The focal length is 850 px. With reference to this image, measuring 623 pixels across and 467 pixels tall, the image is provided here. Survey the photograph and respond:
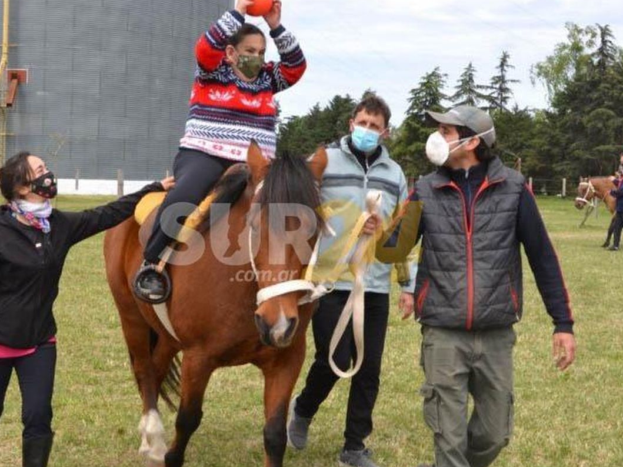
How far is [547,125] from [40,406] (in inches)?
2189

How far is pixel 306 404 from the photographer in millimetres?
5410

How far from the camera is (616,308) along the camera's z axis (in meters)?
11.1

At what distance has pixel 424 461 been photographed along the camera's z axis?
534 cm

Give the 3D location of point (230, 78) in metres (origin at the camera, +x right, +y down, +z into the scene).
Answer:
(-0.45, -0.87, 4.76)

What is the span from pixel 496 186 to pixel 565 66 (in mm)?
68646

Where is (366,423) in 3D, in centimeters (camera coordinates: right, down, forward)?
(34, 116, 518)

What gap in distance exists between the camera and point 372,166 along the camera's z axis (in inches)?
196

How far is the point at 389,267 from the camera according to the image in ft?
16.5

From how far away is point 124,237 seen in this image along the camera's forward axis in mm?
5518

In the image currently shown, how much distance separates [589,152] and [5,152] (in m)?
35.5

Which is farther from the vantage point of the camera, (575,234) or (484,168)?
(575,234)

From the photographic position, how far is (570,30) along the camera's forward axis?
67.1 meters

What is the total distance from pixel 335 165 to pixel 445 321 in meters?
1.40

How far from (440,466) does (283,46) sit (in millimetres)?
2443

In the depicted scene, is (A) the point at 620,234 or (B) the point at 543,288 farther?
(A) the point at 620,234

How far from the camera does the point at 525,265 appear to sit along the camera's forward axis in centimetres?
1656

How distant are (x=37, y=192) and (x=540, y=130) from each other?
2189 inches

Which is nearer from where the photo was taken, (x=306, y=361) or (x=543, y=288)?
(x=543, y=288)

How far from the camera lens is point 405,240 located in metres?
4.18

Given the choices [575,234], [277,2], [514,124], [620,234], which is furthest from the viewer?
[514,124]

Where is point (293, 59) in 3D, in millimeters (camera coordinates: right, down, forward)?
(-105, -998, 4882)

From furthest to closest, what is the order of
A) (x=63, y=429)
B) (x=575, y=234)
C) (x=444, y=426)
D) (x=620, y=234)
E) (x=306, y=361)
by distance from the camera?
(x=575, y=234) > (x=620, y=234) > (x=306, y=361) > (x=63, y=429) > (x=444, y=426)
